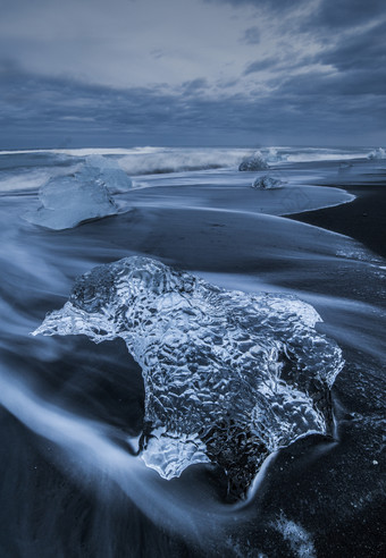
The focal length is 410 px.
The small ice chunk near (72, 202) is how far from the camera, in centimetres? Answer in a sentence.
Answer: The estimated depth of the small ice chunk near (72, 202) from the camera is 362.1 centimetres.
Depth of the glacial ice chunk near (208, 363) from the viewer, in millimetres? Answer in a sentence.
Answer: The camera is separated from the glacial ice chunk near (208, 363) by 1169 millimetres.
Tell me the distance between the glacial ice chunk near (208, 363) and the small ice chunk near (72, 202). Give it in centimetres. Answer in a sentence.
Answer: Measured point to point, the glacial ice chunk near (208, 363) and the small ice chunk near (72, 202) are 285.2 centimetres apart.
